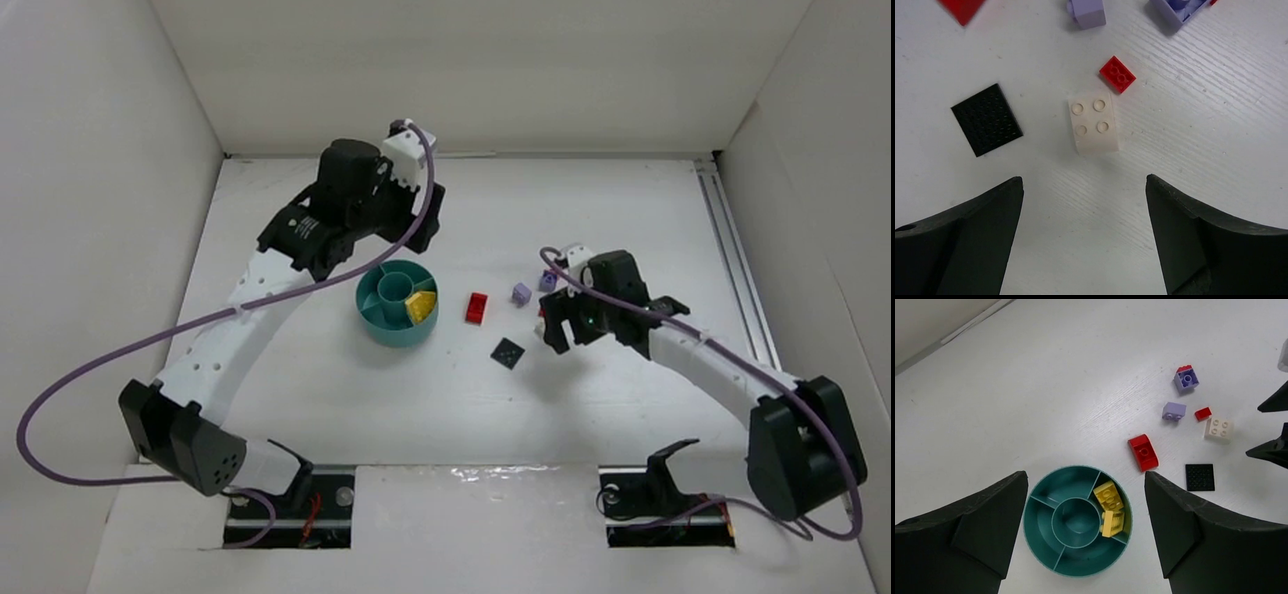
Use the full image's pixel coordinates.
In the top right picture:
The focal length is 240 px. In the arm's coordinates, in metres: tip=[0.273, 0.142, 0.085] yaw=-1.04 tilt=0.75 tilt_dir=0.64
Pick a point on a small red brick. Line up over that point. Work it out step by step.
Small red brick: pixel (1117, 73)
Spot straight below the gripper: (1093, 163)
Offset right in the image ≈ 0.020 m
Offset up in the image ≈ 0.069 m
Image right, in the arm's axes = (cos(yaw), sin(yaw)) = (cos(-1.04), sin(-1.04)) = (0.506, -0.862)
Image up, in the arm's axes = (-sin(yaw), cos(yaw)) = (0.862, 0.506)
Move = offset right × image right + offset up × image up = 0.020 × (0.506, -0.862) + 0.069 × (0.862, 0.506) = (0.070, 0.018) m
Target = tip + move = (0.273, 0.142) + (0.070, 0.018) = (0.343, 0.160) m
Length of the move = √(0.070² + 0.018²) = 0.072 m
Lined up before the move (within 0.02 m)? 0.072 ≥ 0.02, so no
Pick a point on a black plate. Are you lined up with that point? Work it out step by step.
Black plate: pixel (987, 119)
Spot straight below the gripper: (1093, 163)
Offset right in the image ≈ -0.089 m
Offset up in the image ≈ 0.037 m
Image right, in the arm's axes = (cos(yaw), sin(yaw)) = (cos(-1.04), sin(-1.04)) = (0.506, -0.862)
Image up, in the arm's axes = (-sin(yaw), cos(yaw)) = (0.862, 0.506)
Move = offset right × image right + offset up × image up = -0.089 × (0.506, -0.862) + 0.037 × (0.862, 0.506) = (-0.013, 0.095) m
Target = tip + move = (0.273, 0.142) + (-0.013, 0.095) = (0.260, 0.237) m
Length of the move = √((-0.013)² + 0.095²) = 0.096 m
Lined up (within 0.02 m)? 0.096 ≥ 0.02, so no
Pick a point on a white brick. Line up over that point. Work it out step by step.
White brick: pixel (1093, 123)
Spot straight below the gripper: (1093, 163)
Offset right in the image ≈ 0.001 m
Offset up in the image ≈ 0.034 m
Image right, in the arm's axes = (cos(yaw), sin(yaw)) = (cos(-1.04), sin(-1.04)) = (0.506, -0.862)
Image up, in the arm's axes = (-sin(yaw), cos(yaw)) = (0.862, 0.506)
Move = offset right × image right + offset up × image up = 0.001 × (0.506, -0.862) + 0.034 × (0.862, 0.506) = (0.030, 0.016) m
Target = tip + move = (0.273, 0.142) + (0.030, 0.016) = (0.303, 0.158) m
Length of the move = √(0.030² + 0.016²) = 0.034 m
Lined up before the move (within 0.02 m)? 0.034 ≥ 0.02, so no
